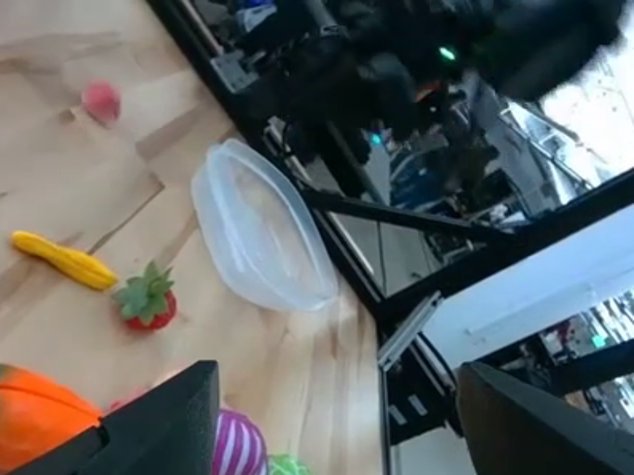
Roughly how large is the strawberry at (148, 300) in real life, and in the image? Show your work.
Actual size ~ 3.9 cm
Edge pixels: (123, 319), (173, 283)
Size in pixels = sqrt((173 - 123)**2 + (319 - 283)**2) = 62 px
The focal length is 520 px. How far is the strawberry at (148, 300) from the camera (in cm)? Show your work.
Depth = focal length * actual size / size in pixels = 520 * 3.9 / 62 = 32.7 cm
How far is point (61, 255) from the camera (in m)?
0.293
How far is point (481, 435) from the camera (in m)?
0.095
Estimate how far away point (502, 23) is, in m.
0.299
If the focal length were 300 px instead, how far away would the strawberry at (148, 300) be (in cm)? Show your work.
Depth = focal length * actual size / size in pixels = 300 * 3.9 / 62 = 18.9 cm
